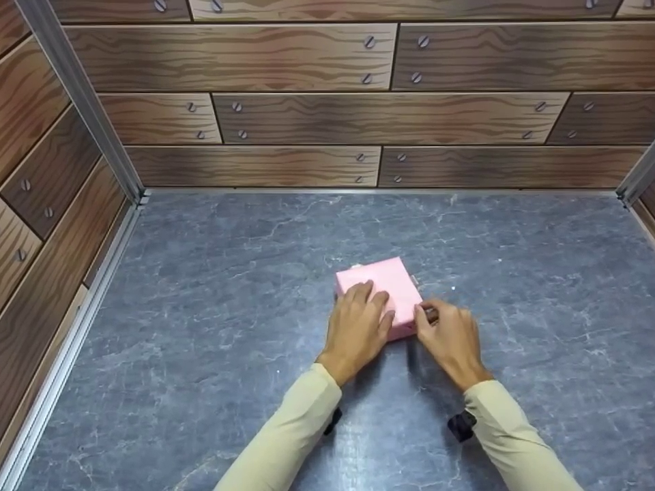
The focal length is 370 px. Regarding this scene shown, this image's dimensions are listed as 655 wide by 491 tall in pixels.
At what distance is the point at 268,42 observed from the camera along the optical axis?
652mm

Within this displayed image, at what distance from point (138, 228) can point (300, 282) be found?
396mm

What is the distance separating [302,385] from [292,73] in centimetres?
55.3

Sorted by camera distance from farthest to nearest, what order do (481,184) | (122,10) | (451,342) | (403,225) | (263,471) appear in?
(481,184)
(403,225)
(122,10)
(451,342)
(263,471)

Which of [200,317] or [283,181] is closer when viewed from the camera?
[200,317]

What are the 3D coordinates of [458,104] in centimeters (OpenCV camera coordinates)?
(26.3, -28.3, 74.1)

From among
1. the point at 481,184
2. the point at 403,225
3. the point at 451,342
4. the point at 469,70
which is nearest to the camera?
the point at 451,342

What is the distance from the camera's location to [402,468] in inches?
20.89

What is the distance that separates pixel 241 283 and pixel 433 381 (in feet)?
1.262

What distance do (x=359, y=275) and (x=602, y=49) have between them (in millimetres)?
589

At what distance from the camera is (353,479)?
20.52 inches

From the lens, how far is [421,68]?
68.5cm

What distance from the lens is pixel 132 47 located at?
2.155 feet

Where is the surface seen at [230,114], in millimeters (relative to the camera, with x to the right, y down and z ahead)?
(-201, -272, 761)

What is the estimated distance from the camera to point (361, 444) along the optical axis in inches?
21.70

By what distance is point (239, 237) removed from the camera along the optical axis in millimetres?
792

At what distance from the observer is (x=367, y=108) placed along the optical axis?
0.749 meters

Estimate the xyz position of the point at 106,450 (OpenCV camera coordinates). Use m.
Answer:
(-0.324, 0.300, 0.545)

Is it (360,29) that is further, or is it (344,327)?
(360,29)

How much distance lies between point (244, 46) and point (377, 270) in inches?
18.29

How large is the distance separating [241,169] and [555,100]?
67.7cm

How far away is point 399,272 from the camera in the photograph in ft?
2.137

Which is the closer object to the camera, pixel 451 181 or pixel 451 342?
pixel 451 342
